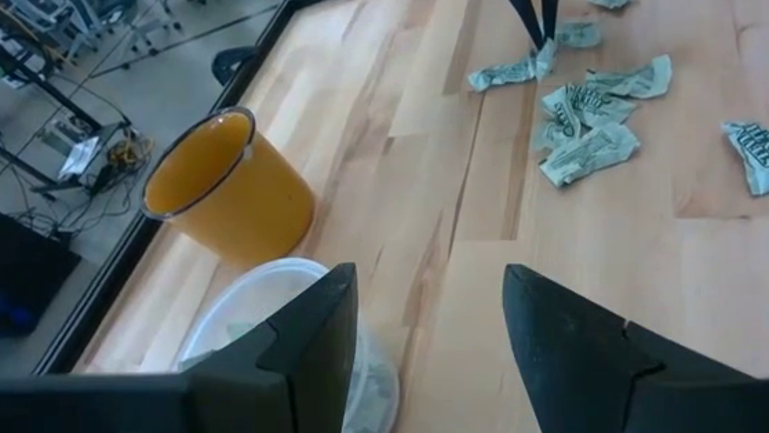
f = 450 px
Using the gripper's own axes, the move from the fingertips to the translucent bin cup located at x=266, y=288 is 8.1 centimetres left, 7.5 centimetres down and 12.5 centimetres forward.
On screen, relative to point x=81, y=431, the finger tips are higher.
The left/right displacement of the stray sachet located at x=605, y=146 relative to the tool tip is 12.7 centimetres right.
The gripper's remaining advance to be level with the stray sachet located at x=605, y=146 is 18.7 centimetres.
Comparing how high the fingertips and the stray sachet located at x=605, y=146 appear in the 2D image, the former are lower.
